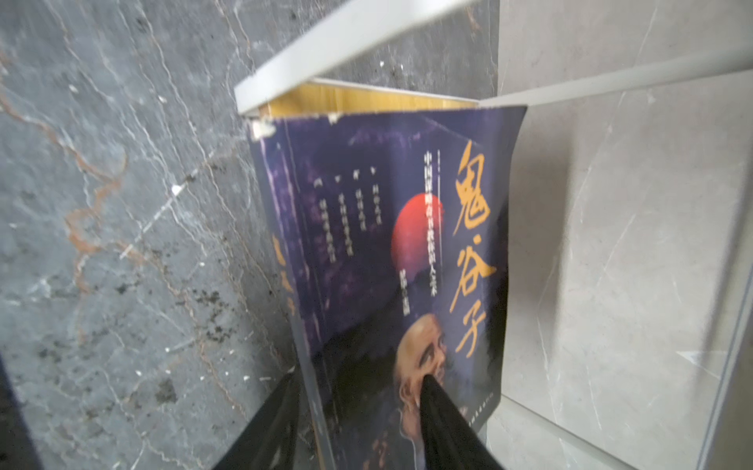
fingertips to the book (mm; positive means right and down and forward)	[8, -58, 38]
